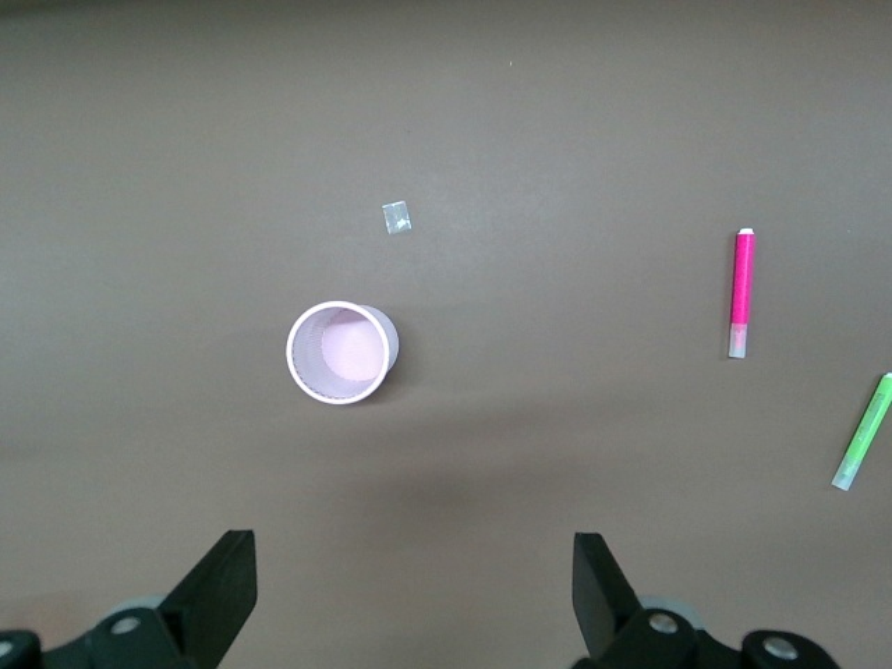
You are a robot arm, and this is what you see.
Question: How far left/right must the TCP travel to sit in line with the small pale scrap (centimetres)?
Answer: left by 4.3 cm

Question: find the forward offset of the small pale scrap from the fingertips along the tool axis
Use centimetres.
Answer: about 39.4 cm

